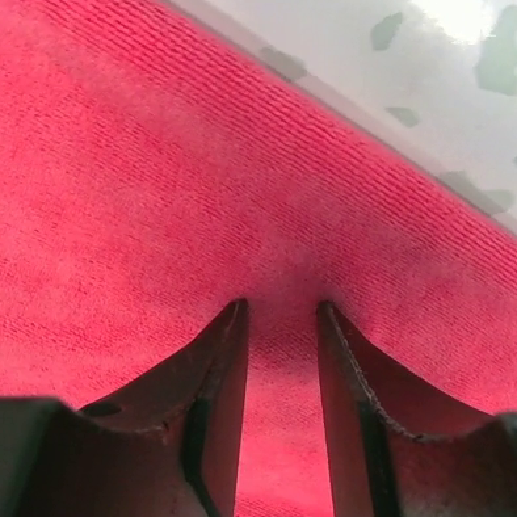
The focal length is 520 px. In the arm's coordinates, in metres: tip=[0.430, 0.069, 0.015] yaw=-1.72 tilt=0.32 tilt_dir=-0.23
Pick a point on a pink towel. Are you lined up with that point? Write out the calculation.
Pink towel: at (84, 175)
Spot straight below the gripper: (281, 314)
Offset right in the image ≈ -0.048 m
Offset up in the image ≈ 0.043 m
Image right, in the arm's axes = (cos(yaw), sin(yaw)) = (cos(-1.72), sin(-1.72)) = (-0.149, -0.989)
Image up, in the arm's axes = (-sin(yaw), cos(yaw)) = (0.989, -0.149)
Move = offset right × image right + offset up × image up = -0.048 × (-0.149, -0.989) + 0.043 × (0.989, -0.149) = (0.050, 0.041) m
New position = tip + move = (0.430, 0.069) + (0.050, 0.041) = (0.480, 0.110) m
Length of the move = √(0.050² + 0.041²) = 0.065 m
Lined up (within 0.02 m)? 0.065 ≥ 0.02, so no
